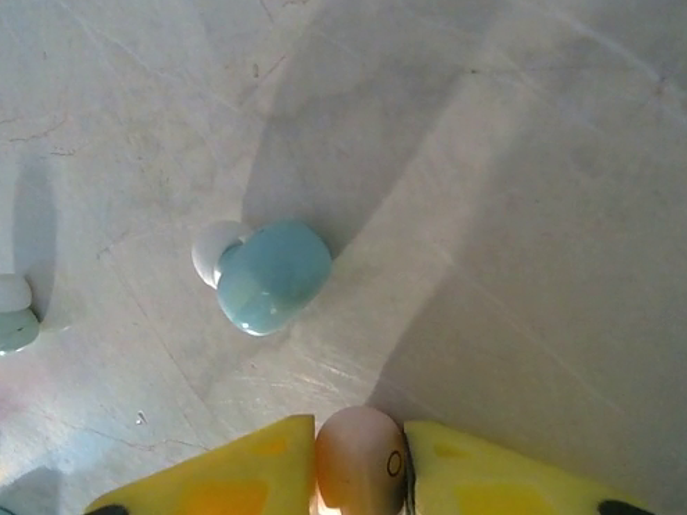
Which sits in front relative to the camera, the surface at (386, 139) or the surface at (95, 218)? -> Pretty sure it's the surface at (386, 139).
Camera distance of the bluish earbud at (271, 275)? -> Maybe 0.083 meters.
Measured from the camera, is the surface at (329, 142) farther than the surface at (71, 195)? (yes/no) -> no
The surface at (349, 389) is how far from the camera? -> 0.100 meters, roughly.
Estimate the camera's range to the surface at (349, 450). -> Somewhere near 0.086 meters.
